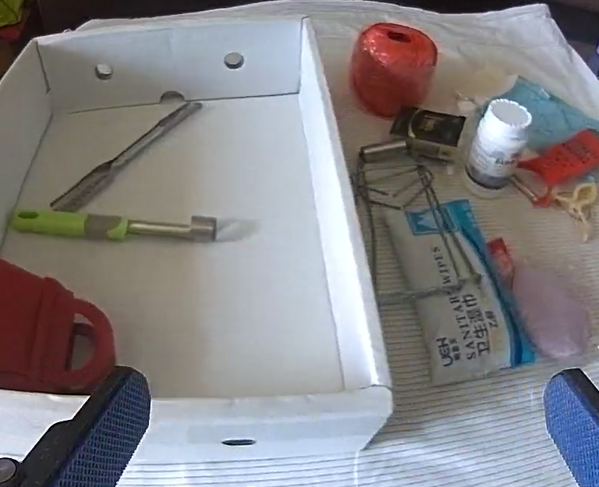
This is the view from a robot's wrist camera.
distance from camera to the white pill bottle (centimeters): 40
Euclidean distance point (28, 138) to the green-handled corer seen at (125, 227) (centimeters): 17
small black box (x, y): (429, 131)
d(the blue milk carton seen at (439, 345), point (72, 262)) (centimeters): Not in frame.
